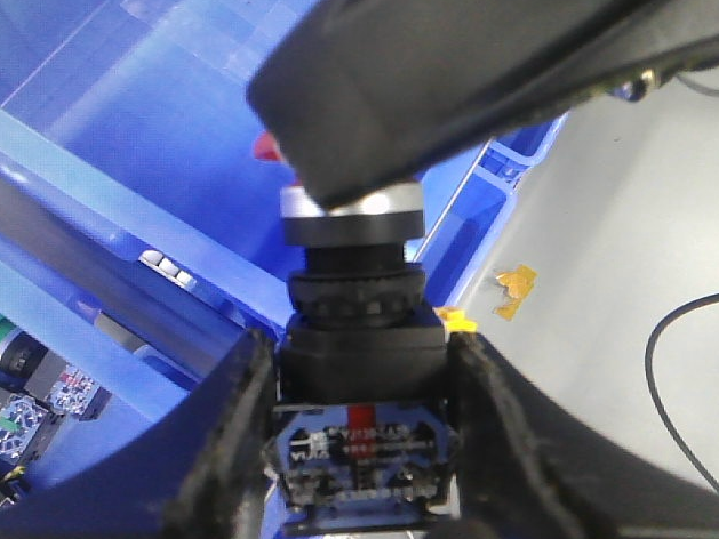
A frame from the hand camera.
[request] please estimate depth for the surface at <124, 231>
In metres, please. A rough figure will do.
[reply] 0.24 metres
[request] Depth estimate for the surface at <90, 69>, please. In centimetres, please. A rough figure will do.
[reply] 41 centimetres
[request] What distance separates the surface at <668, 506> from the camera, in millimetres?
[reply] 64 millimetres
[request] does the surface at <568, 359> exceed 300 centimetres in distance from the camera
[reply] no
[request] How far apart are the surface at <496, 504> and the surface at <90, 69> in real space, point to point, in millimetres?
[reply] 423 millimetres
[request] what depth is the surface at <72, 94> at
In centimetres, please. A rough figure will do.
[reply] 40 centimetres
